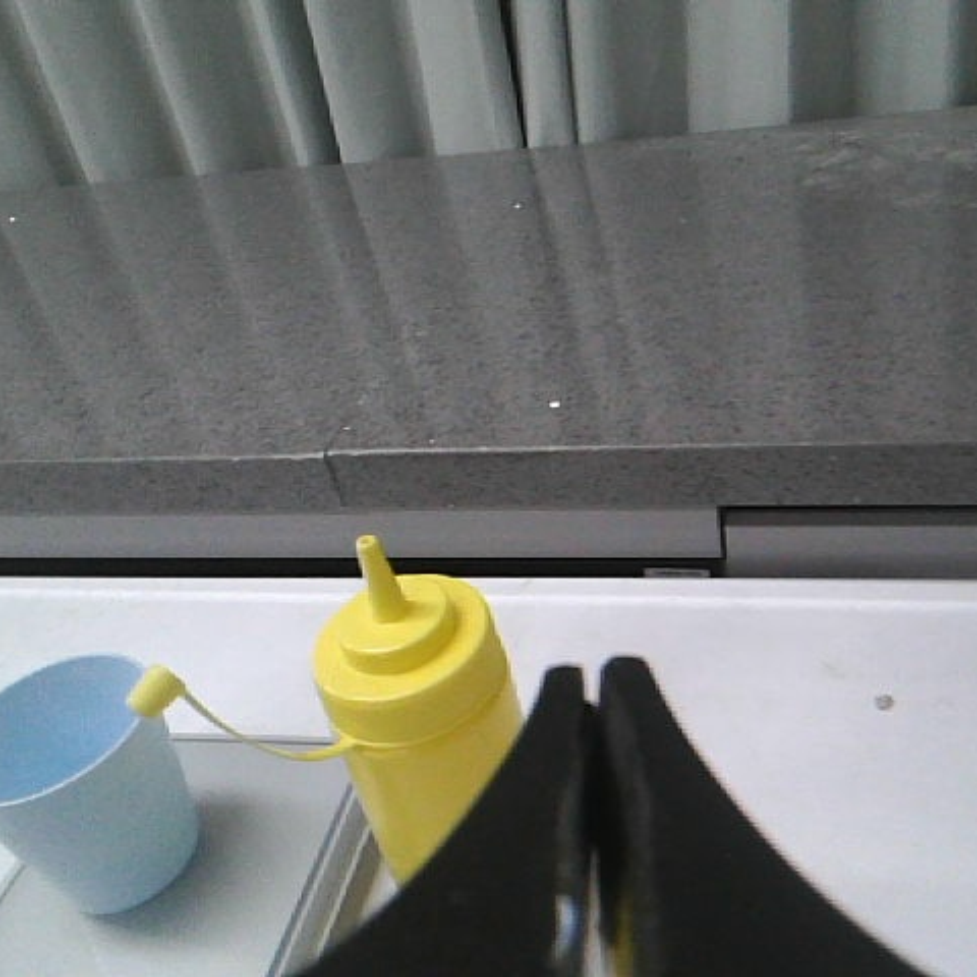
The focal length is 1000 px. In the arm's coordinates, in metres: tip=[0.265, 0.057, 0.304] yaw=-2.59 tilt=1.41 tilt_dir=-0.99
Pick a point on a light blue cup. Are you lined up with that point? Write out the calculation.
Light blue cup: at (68, 802)
Spot straight below the gripper: below the image
Gap right in the image ≈ -0.224 m
Gap up in the image ≈ 0.168 m
Image right, in the arm's axes = (cos(yaw), sin(yaw)) = (cos(-2.59), sin(-2.59)) = (-0.852, -0.524)
Image up, in the arm's axes = (-sin(yaw), cos(yaw)) = (0.524, -0.852)
Move = gap right * image right + gap up * image up = -0.224 * (-0.852, -0.524) + 0.168 * (0.524, -0.852) = (0.279, -0.026) m
Goal = tip + move = (0.265, 0.057) + (0.279, -0.026) = (0.544, 0.031) m
Distance to move = sqrt(0.279^2 + (-0.026)^2) = 0.280 m
Lined up (within 0.02 m)? 0.280 >= 0.02, so no
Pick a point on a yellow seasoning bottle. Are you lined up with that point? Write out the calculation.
Yellow seasoning bottle: at (412, 670)
Spot straight below the gripper: below the image
Gap right in the image ≈ -0.082 m
Gap up in the image ≈ 0.155 m
Image right, in the arm's axes = (cos(yaw), sin(yaw)) = (cos(-2.59), sin(-2.59)) = (-0.852, -0.524)
Image up, in the arm's axes = (-sin(yaw), cos(yaw)) = (0.524, -0.852)
Move = gap right * image right + gap up * image up = -0.082 * (-0.852, -0.524) + 0.155 * (0.524, -0.852) = (0.151, -0.089) m
Goal = tip + move = (0.265, 0.057) + (0.151, -0.089) = (0.416, -0.032) m
Distance to move = sqrt(0.151^2 + (-0.089)^2) = 0.175 m
Lined up (within 0.02 m)? 0.175 >= 0.02, so no
